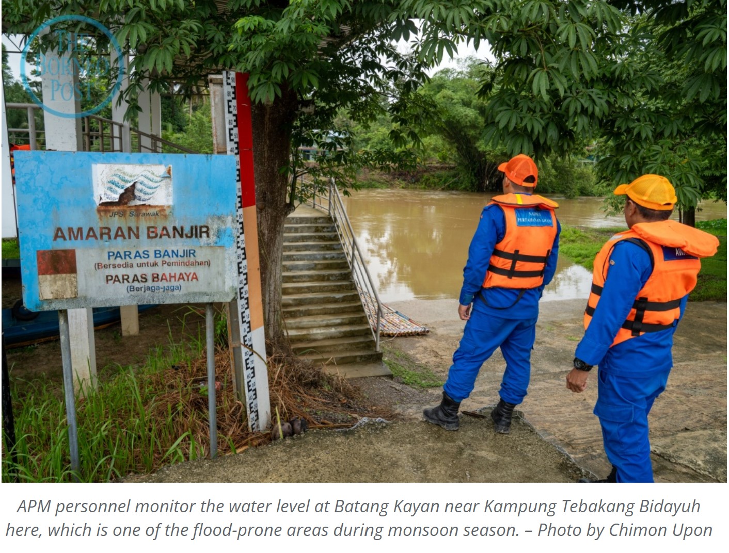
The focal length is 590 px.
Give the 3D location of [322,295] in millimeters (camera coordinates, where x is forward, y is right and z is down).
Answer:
(8422, -596, 270)

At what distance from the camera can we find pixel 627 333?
2883mm

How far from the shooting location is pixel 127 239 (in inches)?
113

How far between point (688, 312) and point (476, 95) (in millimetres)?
8507

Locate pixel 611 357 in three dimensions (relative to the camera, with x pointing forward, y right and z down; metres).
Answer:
(2.95, 1.24, 0.41)

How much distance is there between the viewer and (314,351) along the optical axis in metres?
7.62

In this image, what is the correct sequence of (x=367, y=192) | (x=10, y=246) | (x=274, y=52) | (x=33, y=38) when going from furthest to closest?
(x=367, y=192) → (x=10, y=246) → (x=33, y=38) → (x=274, y=52)

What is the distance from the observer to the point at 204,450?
3.40 meters

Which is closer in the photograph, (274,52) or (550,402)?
(274,52)

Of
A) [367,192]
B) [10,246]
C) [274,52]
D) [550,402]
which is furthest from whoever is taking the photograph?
[367,192]

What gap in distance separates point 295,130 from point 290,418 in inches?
116

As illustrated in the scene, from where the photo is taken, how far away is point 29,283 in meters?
2.77

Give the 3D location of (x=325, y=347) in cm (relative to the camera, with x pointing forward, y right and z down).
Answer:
(771, -52, 94)

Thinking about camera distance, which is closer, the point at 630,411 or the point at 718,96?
the point at 630,411

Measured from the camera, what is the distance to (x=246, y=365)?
3.53 metres

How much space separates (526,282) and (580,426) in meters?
1.47

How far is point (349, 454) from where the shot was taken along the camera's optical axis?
338 cm

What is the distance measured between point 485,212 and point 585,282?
1319cm

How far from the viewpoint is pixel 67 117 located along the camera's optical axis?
204 inches

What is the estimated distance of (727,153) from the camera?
3701 mm

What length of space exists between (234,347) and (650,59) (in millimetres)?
3702

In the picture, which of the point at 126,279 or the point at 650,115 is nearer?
the point at 126,279

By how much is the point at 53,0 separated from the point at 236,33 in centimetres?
126
